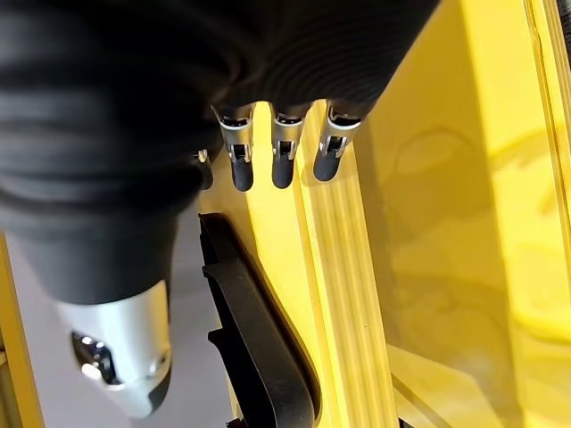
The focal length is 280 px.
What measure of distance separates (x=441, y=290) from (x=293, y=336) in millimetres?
322

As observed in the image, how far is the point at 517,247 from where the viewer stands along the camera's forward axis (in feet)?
1.117

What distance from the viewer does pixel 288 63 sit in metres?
0.064

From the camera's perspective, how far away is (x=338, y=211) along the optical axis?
183mm

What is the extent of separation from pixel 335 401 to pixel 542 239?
1.018 ft

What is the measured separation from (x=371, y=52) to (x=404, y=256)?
476mm

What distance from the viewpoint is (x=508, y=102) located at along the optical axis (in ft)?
1.035

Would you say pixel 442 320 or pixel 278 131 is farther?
pixel 442 320

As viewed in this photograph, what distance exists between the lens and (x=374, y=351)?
189 mm

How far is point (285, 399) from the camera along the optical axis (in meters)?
0.193

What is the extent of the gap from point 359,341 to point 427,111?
350 mm

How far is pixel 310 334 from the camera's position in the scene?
203mm

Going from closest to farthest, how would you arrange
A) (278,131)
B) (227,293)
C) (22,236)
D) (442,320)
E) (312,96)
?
1. (22,236)
2. (312,96)
3. (278,131)
4. (227,293)
5. (442,320)

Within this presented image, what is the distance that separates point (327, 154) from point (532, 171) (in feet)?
1.038

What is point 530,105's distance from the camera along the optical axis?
302mm

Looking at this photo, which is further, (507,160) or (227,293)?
(507,160)

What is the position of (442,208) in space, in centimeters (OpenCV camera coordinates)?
(24.6, -2.9, 41.0)

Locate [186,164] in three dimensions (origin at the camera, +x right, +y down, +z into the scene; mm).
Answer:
(-19, -14, 61)

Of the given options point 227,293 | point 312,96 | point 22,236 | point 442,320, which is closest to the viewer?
point 22,236

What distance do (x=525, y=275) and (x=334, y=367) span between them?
1.006ft

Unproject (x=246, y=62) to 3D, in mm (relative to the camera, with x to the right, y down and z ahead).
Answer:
(-5, -34, 59)

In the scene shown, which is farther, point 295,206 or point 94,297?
point 295,206

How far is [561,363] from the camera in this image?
31.7cm
